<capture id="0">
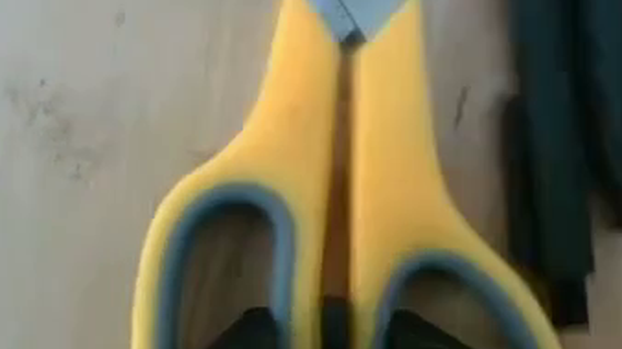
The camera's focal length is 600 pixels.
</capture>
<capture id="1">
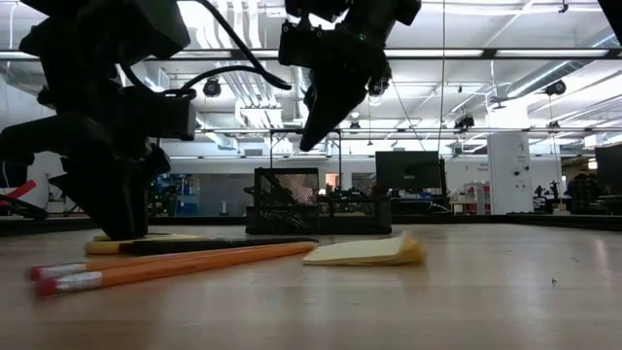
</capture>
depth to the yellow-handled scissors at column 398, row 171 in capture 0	89 mm
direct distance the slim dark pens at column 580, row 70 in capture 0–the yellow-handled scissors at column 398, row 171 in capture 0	34 mm
